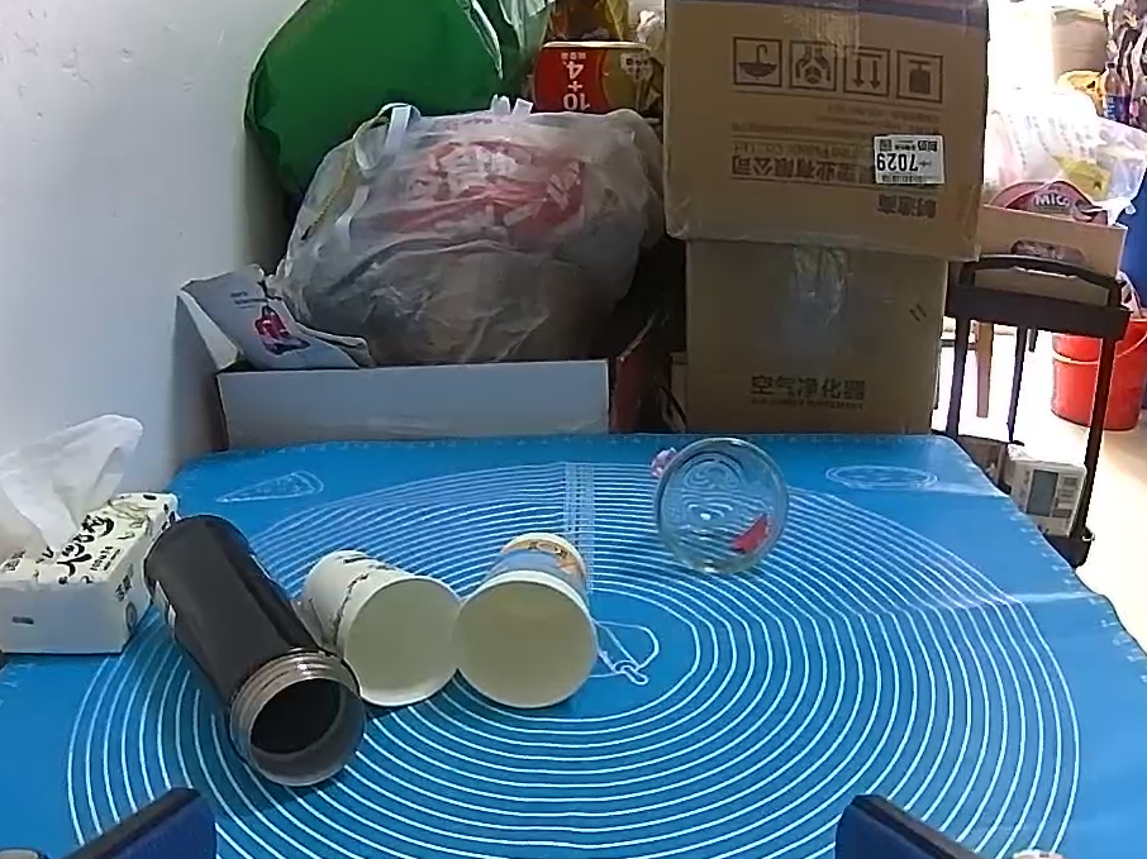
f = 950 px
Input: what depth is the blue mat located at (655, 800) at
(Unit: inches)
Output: 16.1 inches
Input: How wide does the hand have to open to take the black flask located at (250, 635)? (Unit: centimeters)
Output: 5.3 centimeters
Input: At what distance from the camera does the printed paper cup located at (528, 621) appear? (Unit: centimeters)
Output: 45.9 centimeters
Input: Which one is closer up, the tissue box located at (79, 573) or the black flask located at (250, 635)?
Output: the black flask
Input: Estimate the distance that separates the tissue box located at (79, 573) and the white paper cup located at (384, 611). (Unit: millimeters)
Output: 204 millimeters
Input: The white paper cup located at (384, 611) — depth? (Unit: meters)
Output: 0.462 meters
